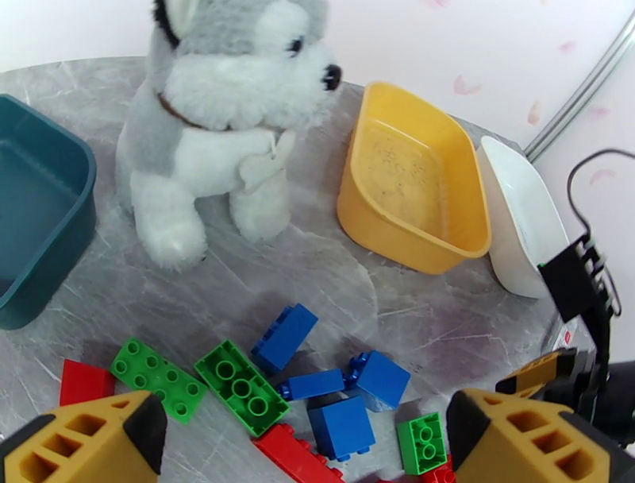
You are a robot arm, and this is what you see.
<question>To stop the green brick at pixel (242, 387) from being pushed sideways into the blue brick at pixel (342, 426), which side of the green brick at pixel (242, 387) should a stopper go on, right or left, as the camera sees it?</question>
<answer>right</answer>
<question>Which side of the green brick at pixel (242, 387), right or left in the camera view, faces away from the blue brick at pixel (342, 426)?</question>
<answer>left</answer>
